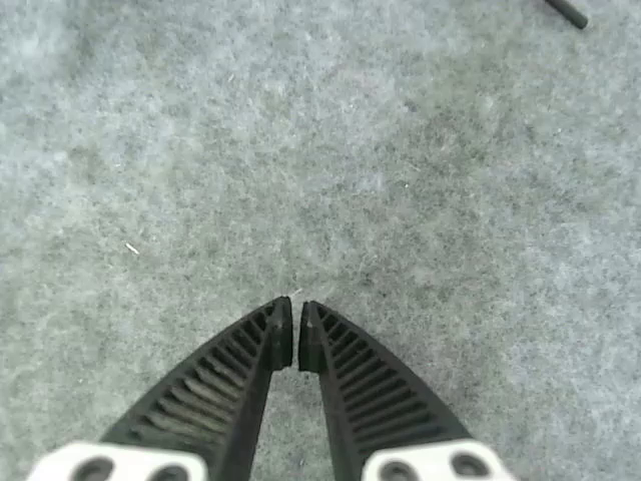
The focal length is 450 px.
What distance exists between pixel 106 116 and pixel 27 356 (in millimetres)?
74

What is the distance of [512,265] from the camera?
150mm

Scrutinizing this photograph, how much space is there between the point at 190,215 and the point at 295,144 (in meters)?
0.040

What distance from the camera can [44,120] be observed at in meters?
0.138

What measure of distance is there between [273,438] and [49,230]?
0.091m

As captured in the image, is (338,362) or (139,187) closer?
(338,362)

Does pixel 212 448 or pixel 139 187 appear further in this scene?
pixel 139 187

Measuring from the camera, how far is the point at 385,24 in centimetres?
15.3

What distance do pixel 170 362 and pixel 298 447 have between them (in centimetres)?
4.6

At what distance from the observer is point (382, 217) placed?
14.6 centimetres

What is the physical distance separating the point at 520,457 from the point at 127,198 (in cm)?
14.7

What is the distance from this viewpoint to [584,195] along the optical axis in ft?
0.512

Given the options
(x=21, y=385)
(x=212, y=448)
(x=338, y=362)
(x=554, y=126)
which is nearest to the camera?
(x=212, y=448)

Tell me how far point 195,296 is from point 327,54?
88 mm

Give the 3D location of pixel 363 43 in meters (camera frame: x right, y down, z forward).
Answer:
(0.016, -0.064, 0.151)

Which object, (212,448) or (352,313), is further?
(352,313)

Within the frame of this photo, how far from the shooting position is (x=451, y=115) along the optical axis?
15.3 cm

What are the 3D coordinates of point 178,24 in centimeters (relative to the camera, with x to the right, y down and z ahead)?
(-4.3, -6.7, 14.5)

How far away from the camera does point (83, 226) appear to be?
0.136 metres

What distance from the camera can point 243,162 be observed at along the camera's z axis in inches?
5.64

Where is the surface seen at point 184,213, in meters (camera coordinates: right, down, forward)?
(-0.040, -0.007, 0.140)

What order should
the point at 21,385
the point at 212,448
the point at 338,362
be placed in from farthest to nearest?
the point at 21,385, the point at 338,362, the point at 212,448

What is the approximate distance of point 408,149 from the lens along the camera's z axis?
15.0 centimetres
